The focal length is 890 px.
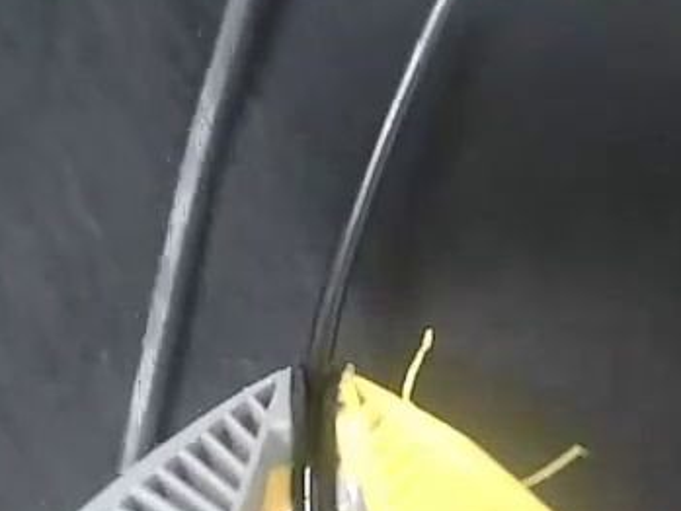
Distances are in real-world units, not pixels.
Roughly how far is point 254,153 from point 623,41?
5.3 centimetres

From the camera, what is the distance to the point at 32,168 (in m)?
0.130

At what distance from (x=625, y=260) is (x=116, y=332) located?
7.9 centimetres

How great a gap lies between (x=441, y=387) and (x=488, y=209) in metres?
0.031

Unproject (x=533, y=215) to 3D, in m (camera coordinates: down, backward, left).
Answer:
(-0.006, -0.127, -0.028)

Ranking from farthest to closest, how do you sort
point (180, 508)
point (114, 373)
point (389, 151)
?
point (114, 373), point (389, 151), point (180, 508)

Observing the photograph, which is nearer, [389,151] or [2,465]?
[389,151]

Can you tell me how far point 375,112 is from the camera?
124mm

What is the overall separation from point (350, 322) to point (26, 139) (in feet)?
0.175

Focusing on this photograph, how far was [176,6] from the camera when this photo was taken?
119mm

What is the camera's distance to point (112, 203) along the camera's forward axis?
131 millimetres

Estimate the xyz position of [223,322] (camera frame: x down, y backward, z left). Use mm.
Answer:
(10, -139, 18)

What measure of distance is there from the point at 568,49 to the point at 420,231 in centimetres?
3.3

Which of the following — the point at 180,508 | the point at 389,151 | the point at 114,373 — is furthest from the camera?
the point at 114,373

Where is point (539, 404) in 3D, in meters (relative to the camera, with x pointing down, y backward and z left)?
(0.024, -0.141, -0.032)

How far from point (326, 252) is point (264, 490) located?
0.038 m

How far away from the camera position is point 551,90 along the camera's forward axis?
0.392 ft

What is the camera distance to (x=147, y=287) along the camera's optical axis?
0.449 feet

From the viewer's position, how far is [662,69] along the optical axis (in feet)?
0.386

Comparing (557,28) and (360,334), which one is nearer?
(557,28)

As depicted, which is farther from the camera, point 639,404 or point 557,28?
point 639,404

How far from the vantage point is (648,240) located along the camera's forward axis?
0.420 ft

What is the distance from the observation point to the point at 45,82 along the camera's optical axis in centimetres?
12.5
